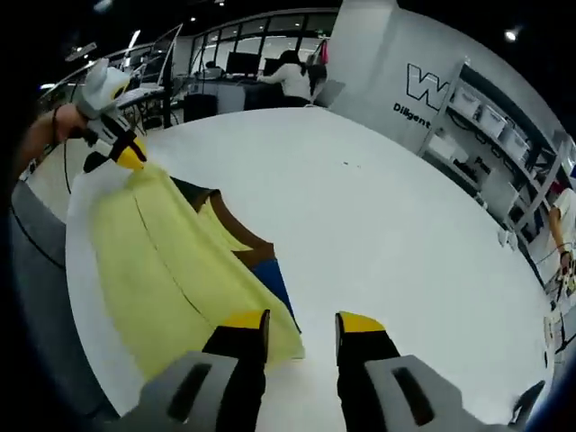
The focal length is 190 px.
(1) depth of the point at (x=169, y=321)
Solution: 5.0 in from the camera.
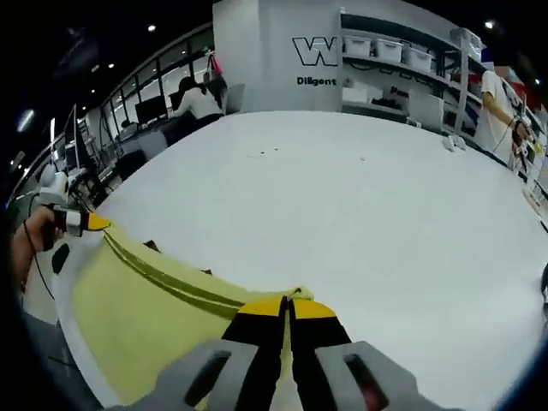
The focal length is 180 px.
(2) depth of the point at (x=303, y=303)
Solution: 3.8 in from the camera.
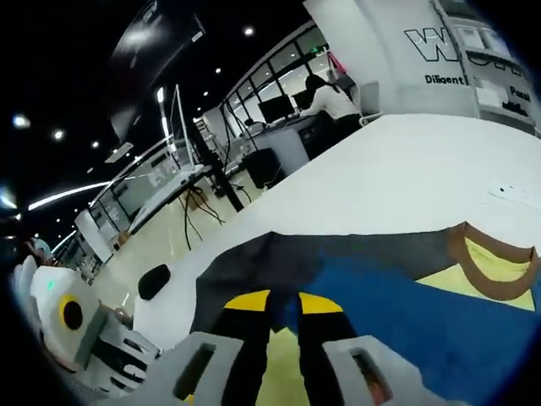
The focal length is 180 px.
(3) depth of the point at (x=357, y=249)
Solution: 7.4 in from the camera.
